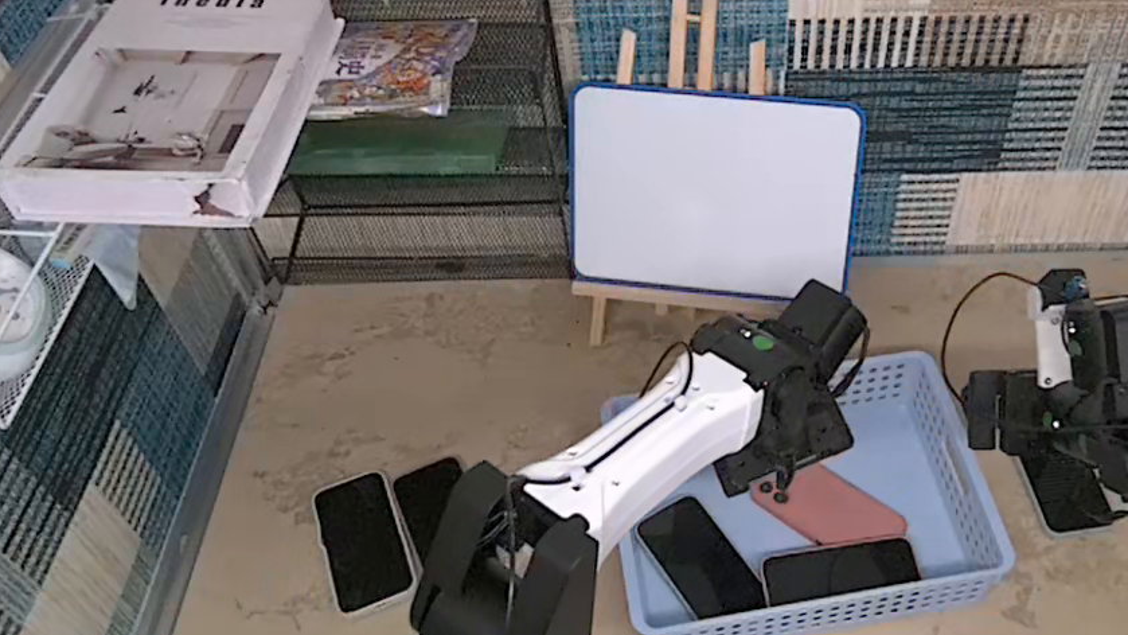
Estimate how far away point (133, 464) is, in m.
1.00
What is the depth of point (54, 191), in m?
0.72
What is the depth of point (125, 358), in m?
0.99
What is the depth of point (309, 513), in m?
1.01
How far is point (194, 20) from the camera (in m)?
0.83
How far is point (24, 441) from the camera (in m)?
0.84
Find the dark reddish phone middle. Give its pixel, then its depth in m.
(1062, 509), 1.012 m
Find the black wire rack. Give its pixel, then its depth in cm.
(472, 190), 117.1 cm
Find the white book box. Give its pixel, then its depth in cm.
(188, 96), 76.7 cm
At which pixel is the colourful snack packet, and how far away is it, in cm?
(390, 65), 86.5 cm
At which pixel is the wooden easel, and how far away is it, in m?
(703, 19), 0.987 m
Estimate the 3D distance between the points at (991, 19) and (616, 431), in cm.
65.9
